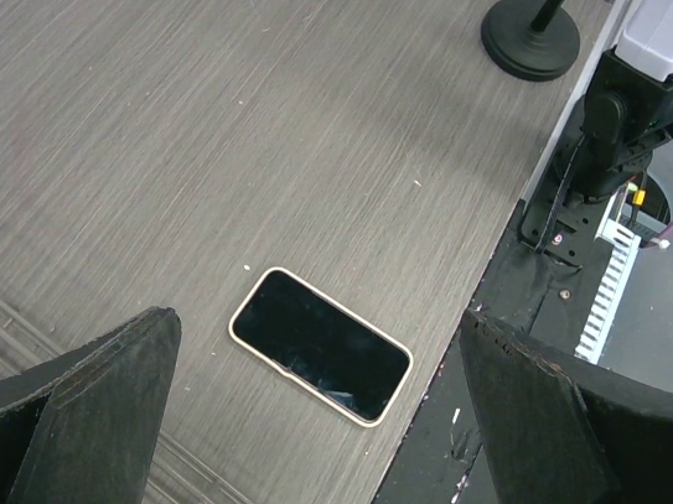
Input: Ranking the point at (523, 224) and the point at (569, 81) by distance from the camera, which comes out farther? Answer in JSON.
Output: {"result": "point at (569, 81)"}
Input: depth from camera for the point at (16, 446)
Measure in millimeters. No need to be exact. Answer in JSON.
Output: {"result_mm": 70}
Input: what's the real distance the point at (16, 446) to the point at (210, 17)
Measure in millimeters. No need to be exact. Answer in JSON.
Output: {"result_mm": 532}
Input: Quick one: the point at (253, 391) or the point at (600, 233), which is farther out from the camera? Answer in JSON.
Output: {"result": "point at (600, 233)"}
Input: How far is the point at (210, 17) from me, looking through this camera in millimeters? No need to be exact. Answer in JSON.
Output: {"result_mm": 516}
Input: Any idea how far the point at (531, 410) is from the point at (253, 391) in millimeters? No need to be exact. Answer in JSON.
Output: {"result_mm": 328}
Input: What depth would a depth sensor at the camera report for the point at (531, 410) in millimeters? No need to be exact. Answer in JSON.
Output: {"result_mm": 100}
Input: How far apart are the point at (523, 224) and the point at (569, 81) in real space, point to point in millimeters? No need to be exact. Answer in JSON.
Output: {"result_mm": 200}
